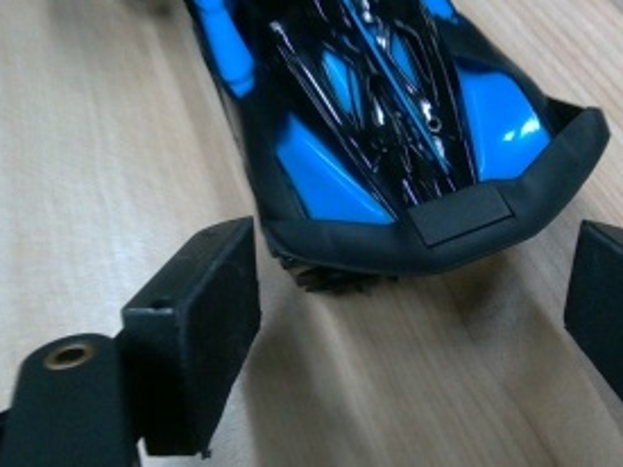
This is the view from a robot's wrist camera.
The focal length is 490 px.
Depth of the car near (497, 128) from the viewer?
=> It's roughly 8.1 cm from the lens.
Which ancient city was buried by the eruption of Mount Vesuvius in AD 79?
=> Pompeii
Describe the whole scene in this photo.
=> A blue and black toy vehicle with a wide black bumper sits on a light wood-grain surface. Black gripper fingers reach in from the left and right edges of the picture. The view is from close up, and part of the vehicle is cut off at the top.
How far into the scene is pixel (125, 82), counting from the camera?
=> I'd say 15.2 cm.
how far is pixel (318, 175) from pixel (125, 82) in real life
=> roughly 9.4 cm
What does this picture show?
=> It shows a blue and black toy car on a wood-grain surface, with a gripper's black fingers near it.
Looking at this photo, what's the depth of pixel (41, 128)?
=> Roughly 14.6 cm.
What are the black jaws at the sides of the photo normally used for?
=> Gripping and picking up objects
